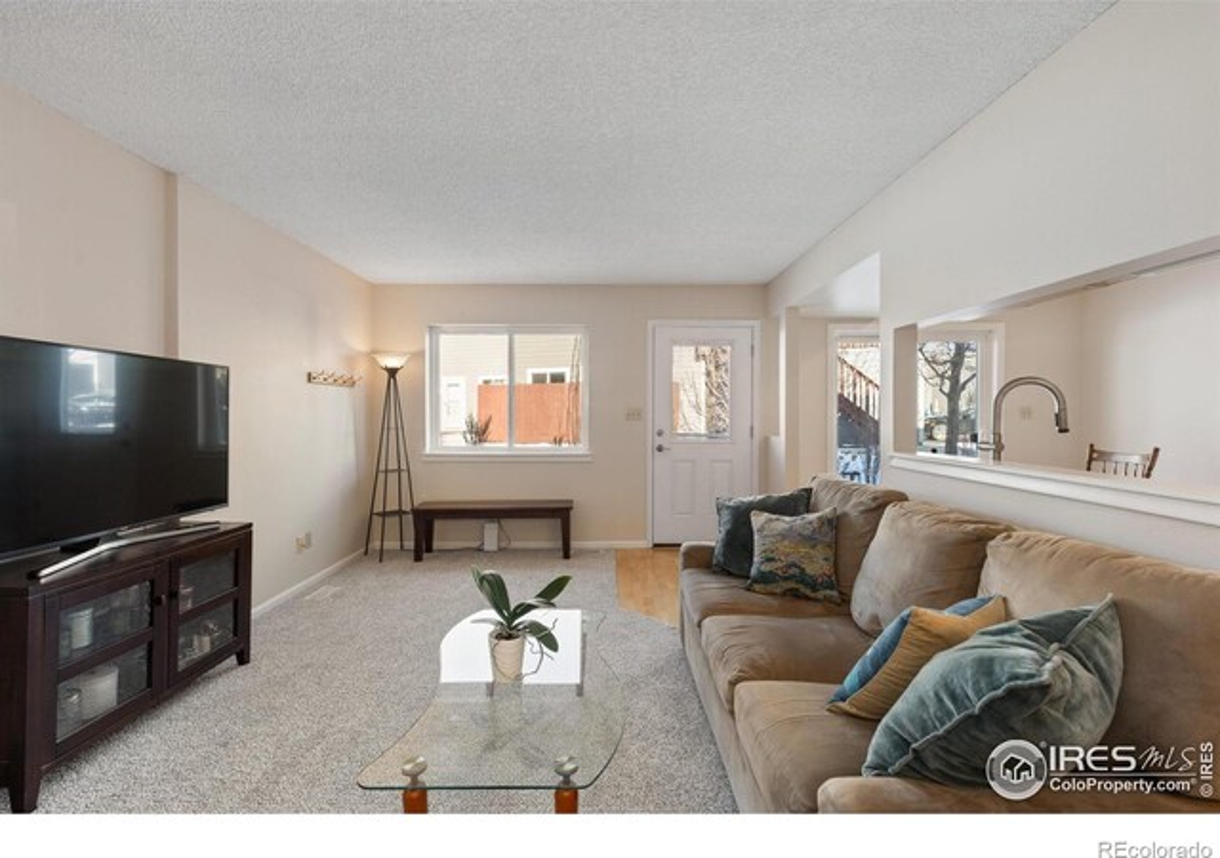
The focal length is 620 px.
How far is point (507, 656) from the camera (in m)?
1.955
